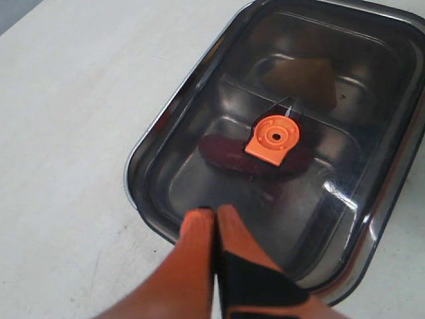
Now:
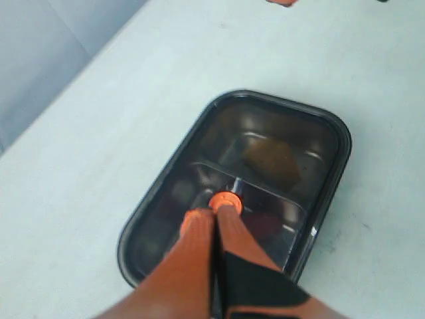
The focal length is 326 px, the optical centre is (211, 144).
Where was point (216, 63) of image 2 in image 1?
out of view
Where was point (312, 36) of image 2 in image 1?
out of view
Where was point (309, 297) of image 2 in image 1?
on the gripper
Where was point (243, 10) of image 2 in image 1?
out of view
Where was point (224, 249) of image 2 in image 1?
on the gripper
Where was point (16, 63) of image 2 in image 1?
out of view
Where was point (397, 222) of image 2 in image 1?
out of view
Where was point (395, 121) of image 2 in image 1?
out of view
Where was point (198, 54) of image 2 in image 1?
out of view
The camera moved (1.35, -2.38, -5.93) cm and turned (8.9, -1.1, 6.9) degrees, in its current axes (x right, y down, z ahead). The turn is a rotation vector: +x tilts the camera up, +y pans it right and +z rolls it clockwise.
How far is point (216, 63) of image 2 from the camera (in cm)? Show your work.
Same point in image 1: out of view, so can't triangulate
Depth by eye ≈ 49.4 cm
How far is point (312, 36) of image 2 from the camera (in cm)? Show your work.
Same point in image 1: out of view, so can't triangulate
Depth by eye ≈ 47.2 cm
